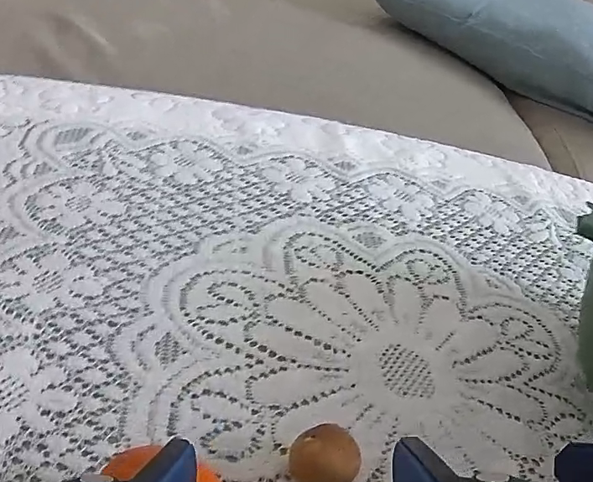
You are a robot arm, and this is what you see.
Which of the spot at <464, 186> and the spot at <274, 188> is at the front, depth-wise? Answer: the spot at <274, 188>
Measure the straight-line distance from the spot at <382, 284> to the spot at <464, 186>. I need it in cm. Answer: 17.8 cm
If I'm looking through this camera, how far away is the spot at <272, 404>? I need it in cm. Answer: 25.9 cm
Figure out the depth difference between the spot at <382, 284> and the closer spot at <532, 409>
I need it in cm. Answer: 5.3 cm
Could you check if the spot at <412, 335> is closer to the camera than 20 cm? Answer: no
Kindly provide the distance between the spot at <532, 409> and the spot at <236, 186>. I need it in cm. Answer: 22.4 cm
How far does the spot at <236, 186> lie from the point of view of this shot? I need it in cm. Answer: 39.9 cm
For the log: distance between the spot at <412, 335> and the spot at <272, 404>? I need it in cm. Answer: 9.2 cm
